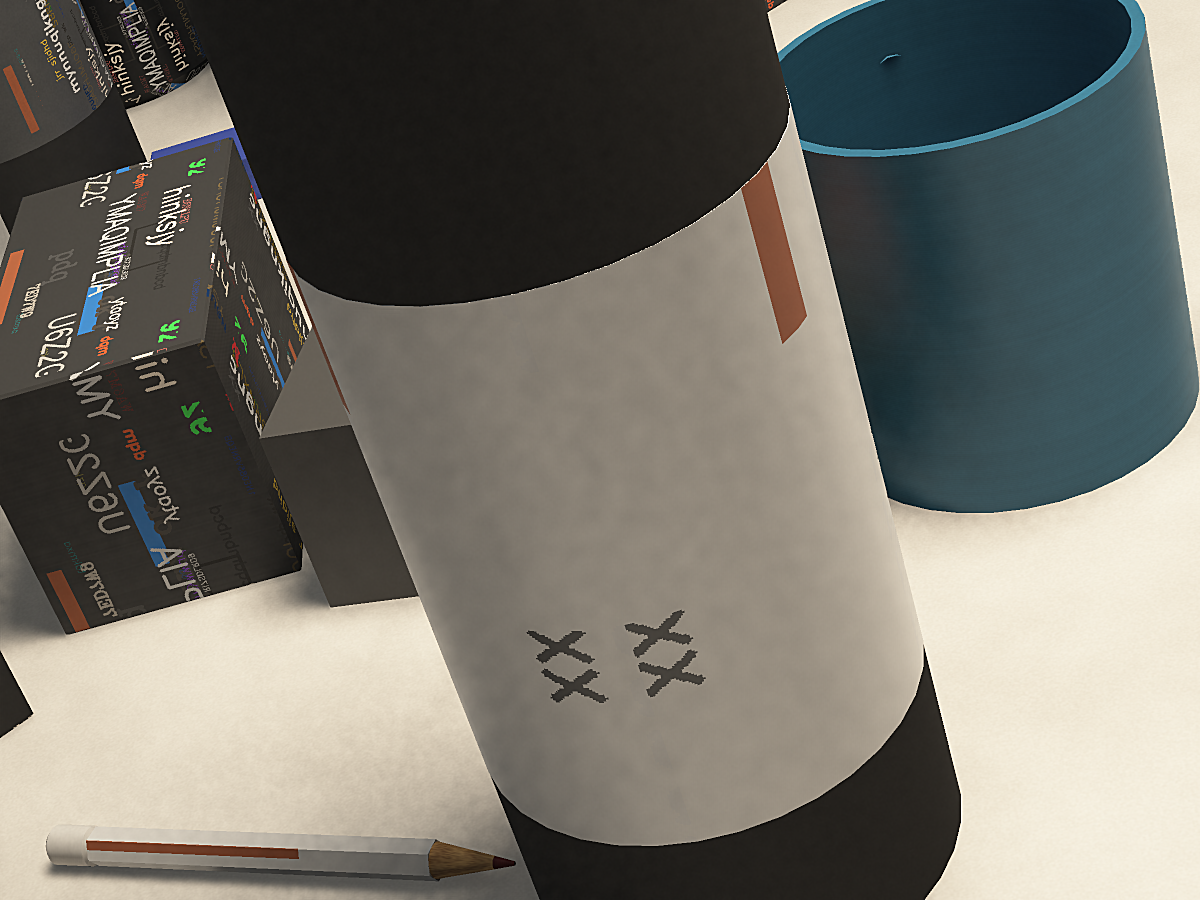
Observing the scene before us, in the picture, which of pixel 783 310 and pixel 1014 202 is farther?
pixel 1014 202

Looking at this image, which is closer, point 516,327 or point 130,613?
point 516,327

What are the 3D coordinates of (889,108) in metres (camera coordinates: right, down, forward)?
(0.072, -0.085, 0.559)

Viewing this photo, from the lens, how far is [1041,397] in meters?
0.51

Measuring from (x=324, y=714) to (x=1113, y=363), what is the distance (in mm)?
199

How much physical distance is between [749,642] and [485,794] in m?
0.13

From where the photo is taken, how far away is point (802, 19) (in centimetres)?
79.1

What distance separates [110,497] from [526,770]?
200 mm

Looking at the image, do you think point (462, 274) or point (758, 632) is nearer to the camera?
point (462, 274)

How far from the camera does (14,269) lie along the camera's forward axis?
24.07 inches

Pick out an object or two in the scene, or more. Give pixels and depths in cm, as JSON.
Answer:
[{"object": "mug", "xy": [999, 242], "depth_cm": 48.5}]

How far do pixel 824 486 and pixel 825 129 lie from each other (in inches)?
7.52

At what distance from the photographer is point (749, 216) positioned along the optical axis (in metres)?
0.35

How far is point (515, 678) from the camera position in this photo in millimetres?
390

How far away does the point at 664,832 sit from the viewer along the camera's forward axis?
0.40 meters

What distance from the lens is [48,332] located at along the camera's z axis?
22.53 inches

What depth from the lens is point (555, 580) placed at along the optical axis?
1.219ft

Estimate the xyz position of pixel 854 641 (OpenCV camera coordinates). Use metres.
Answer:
(0.045, 0.034, 0.396)
